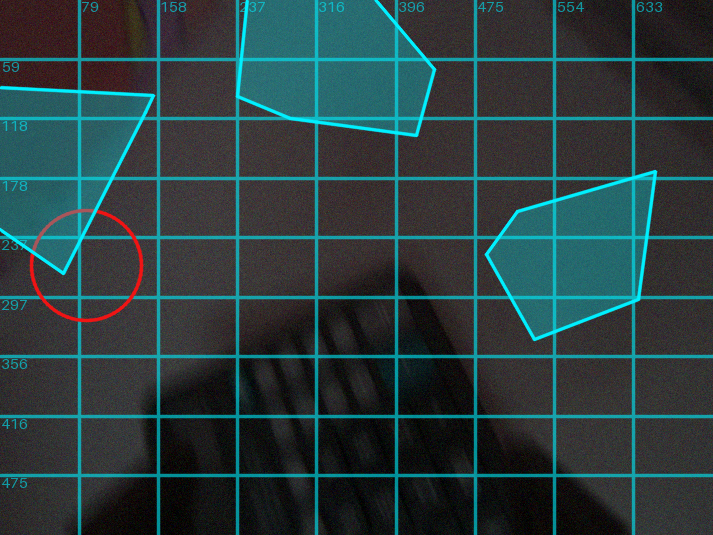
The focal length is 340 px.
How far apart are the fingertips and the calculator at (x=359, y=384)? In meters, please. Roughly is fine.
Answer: 0.06
